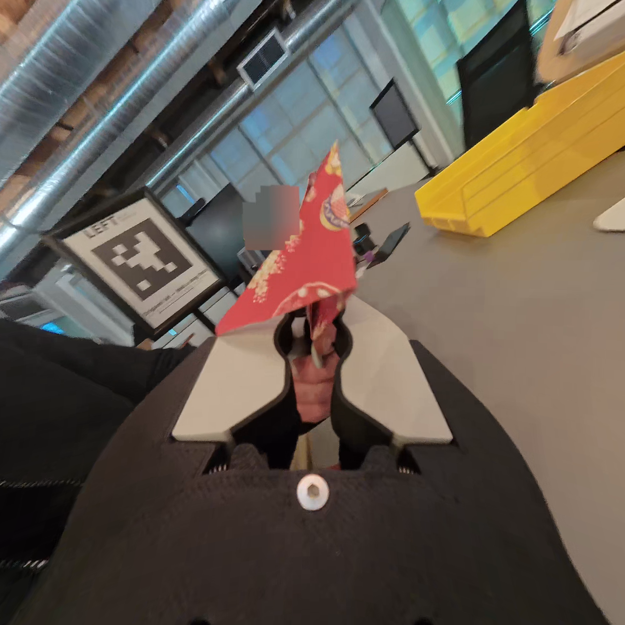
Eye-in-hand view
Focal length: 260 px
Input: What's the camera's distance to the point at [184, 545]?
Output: ~4 cm.
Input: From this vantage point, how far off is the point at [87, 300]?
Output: ~458 cm.
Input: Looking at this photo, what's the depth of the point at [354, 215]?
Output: ~183 cm.
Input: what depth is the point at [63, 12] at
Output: ~176 cm.
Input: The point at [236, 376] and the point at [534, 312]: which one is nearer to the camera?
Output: The point at [236, 376].
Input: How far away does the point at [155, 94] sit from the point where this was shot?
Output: ~264 cm.
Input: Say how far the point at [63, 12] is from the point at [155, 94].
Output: ~91 cm.
